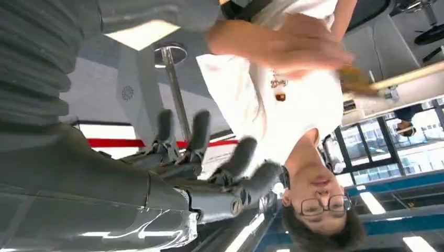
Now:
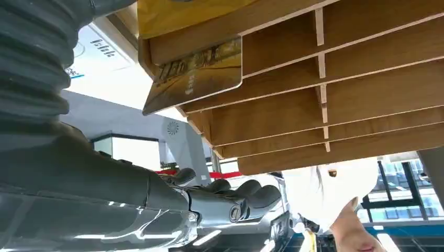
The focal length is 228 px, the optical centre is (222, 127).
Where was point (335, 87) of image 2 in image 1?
out of view
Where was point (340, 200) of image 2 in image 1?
[296, 130]
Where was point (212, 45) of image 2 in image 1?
out of view
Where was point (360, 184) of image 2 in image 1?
[319, 111]
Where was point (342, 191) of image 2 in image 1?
[298, 119]
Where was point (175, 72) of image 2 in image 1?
out of view
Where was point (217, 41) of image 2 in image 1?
out of view
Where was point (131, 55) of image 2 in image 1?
out of view
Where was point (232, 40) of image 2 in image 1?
out of view
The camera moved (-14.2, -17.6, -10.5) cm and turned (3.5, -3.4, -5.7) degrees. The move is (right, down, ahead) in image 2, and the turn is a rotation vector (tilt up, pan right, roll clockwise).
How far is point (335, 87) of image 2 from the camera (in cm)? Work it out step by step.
Match in image 1: out of view, so can't triangulate
Estimated depth ≈ 19.1 cm
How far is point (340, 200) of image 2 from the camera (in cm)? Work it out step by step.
Match in image 1: (296, 130)
Lens distortion: small
Corrected for the turn = (296, 130) rotated by (-3.5, 3.4, 5.7) degrees = (310, 152)
Shift in y = 152 - 200 = -48 px
Pixels from centre = 152 - 127 = 25 px
Depth = (focal length × move down - pixels from centre × move ahead) / shift = (228 × (-17.6) - 25 × (-10.5)) / (-48) = (-4012.8 - (-262.5)) / (-48) = -3750.3 / (-48) = 78.1 cm
